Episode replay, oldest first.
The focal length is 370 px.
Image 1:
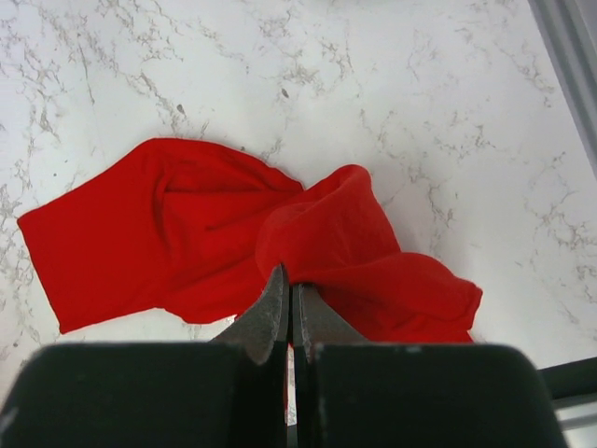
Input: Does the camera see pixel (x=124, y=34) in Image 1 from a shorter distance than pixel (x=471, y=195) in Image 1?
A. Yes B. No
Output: B.
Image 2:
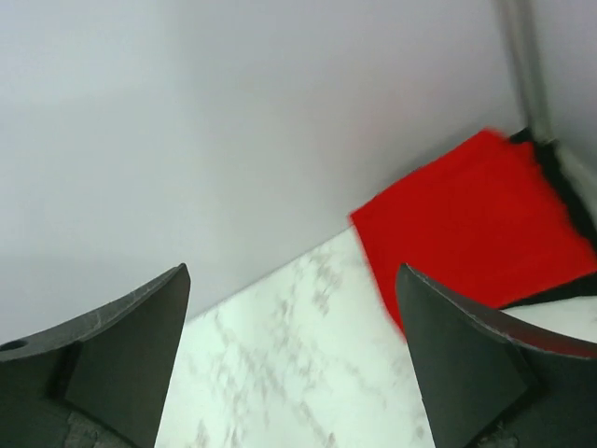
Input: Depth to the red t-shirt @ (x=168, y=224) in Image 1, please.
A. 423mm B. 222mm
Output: A.
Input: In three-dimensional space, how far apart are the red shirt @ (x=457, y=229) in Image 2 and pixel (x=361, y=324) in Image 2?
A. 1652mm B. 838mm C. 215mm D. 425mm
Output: C.
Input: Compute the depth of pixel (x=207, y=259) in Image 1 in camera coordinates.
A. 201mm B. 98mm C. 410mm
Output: C.
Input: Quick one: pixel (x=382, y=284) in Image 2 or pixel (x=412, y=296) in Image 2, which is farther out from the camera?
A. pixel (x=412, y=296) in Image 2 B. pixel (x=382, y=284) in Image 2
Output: B.
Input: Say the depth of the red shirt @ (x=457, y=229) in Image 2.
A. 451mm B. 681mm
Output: A.
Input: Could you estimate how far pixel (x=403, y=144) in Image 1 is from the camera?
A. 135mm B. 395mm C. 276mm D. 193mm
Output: B.
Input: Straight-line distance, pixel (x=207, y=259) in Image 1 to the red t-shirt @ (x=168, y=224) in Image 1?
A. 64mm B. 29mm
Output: A.
